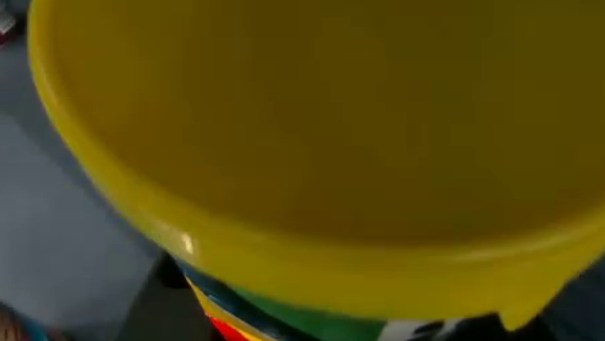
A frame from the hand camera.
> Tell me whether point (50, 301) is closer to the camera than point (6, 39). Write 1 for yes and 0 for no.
1
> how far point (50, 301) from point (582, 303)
As the crow flies, point (50, 301) to point (582, 303) is 340 mm.
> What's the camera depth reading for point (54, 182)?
From where the picture was taken, point (54, 182) is about 347 mm away.
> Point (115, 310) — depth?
Point (115, 310) sits 290 mm from the camera.
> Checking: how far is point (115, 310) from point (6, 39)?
Straight-line distance, point (115, 310) to point (6, 39): 322 mm.
